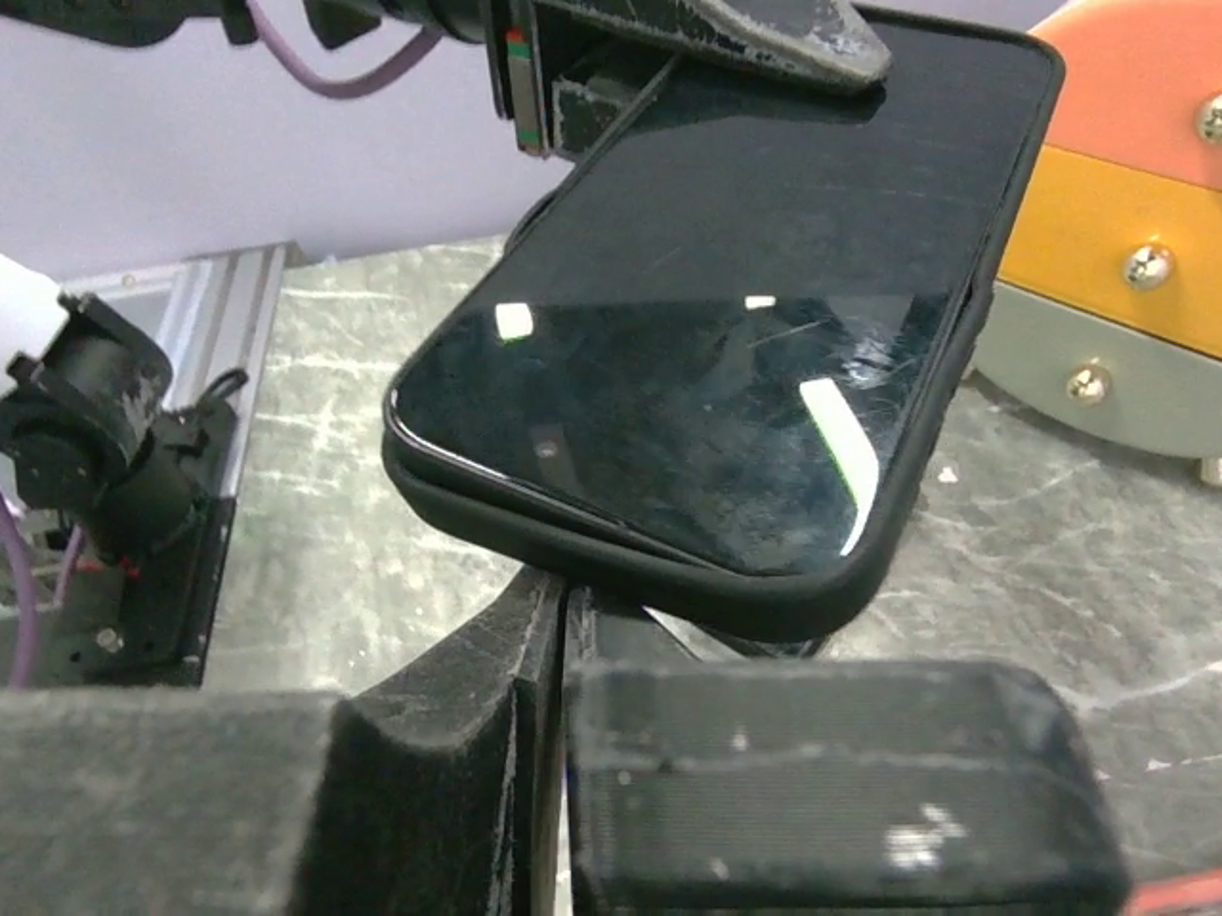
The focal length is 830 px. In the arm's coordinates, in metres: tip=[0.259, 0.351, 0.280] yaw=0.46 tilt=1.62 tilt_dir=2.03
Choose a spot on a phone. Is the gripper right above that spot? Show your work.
Phone: at (669, 399)
Where the gripper would land: (576, 558)
Gap right in the image ~ 0.017 m
Gap up in the image ~ -0.004 m
Image right, in the arm's axes = (cos(yaw), sin(yaw)) = (cos(0.46), sin(0.46)) = (0.896, 0.444)
Image up, in the arm's axes = (-sin(yaw), cos(yaw)) = (-0.444, 0.896)
Move = gap right * image right + gap up * image up = 0.017 * (0.896, 0.444) + (-0.004) * (-0.444, 0.896) = (0.017, 0.004) m
New position = tip + move = (0.259, 0.351) + (0.017, 0.004) = (0.276, 0.355) m
Length of the move = sqrt(0.017**2 + 0.004**2) = 0.017 m
Lined up (within 0.02 m)? 0.017 < 0.02, so yes
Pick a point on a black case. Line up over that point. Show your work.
Black case: at (770, 609)
Where the gripper would land: (576, 558)
Gap right in the image ~ 0.027 m
Gap up in the image ~ -0.035 m
Image right, in the arm's axes = (cos(yaw), sin(yaw)) = (cos(0.46), sin(0.46)) = (0.896, 0.444)
Image up, in the arm's axes = (-sin(yaw), cos(yaw)) = (-0.444, 0.896)
Move = gap right * image right + gap up * image up = 0.027 * (0.896, 0.444) + (-0.035) * (-0.444, 0.896) = (0.040, -0.019) m
New position = tip + move = (0.259, 0.351) + (0.040, -0.019) = (0.299, 0.332) m
Length of the move = sqrt(0.040**2 + (-0.019)**2) = 0.044 m
Lined up to begin with (within 0.02 m)? 0.044 >= 0.02, so no
